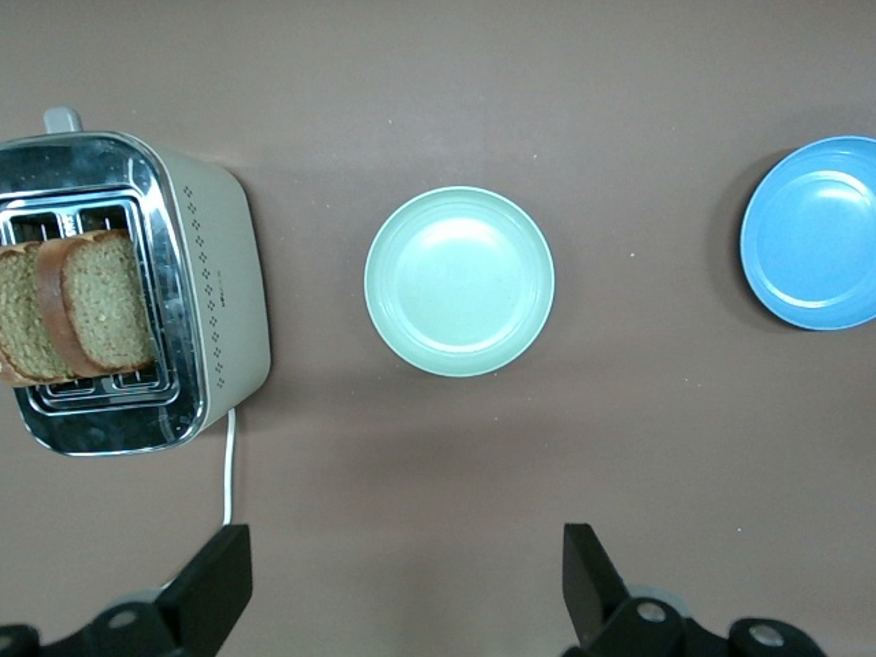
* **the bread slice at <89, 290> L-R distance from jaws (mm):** 239 left
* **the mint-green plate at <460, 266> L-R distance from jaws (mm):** 29 right
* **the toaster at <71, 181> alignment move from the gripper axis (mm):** 261 left, 154 up
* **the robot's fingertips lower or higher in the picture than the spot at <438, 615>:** higher
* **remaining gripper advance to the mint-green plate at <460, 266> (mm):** 415
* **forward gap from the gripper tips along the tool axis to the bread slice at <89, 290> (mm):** 214
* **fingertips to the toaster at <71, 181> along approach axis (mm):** 234
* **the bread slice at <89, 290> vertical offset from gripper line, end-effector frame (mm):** 75 up
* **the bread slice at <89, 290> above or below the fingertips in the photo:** above
